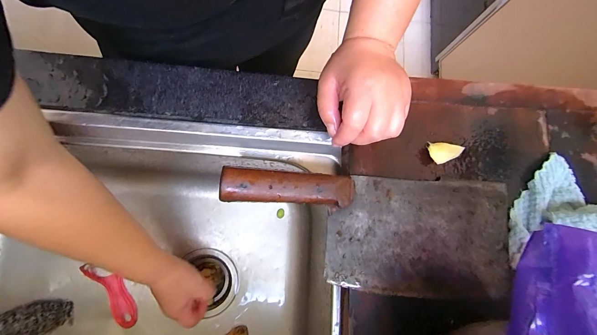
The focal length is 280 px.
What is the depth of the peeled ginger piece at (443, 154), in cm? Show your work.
Opposite edges: (426, 147), (465, 148)
Real size: about 4.0 cm
Size in pixels = sqrt((465 - 426)^2 + (148 - 147)^2) = 39 px
Distance from the camera = focal length * real size / size in pixels = 280 * 4.0 / 39 = 28.7 cm
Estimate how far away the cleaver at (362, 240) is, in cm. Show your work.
Opposite edges: (220, 199), (507, 216)
Real size: about 27.4 cm
Size in pixels = sqrt((507 - 220)^2 + (216 - 199)^2) = 288 px
Distance from the camera = focal length * real size / size in pixels = 280 * 27.4 / 288 = 26.6 cm
